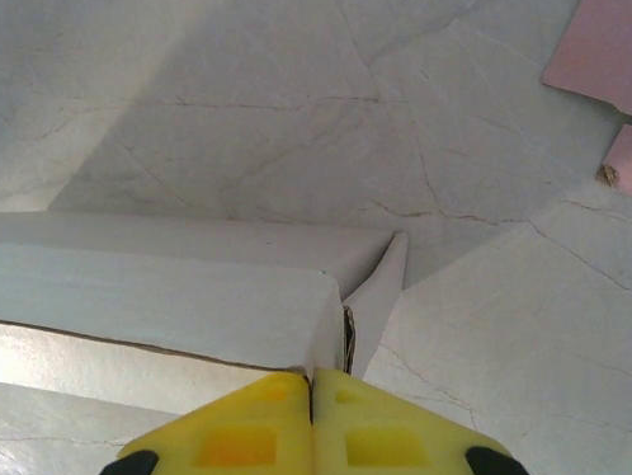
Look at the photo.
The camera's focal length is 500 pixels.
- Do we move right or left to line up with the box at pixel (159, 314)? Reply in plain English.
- Relative to the gripper, the box is on the left.
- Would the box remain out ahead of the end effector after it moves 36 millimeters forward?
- No
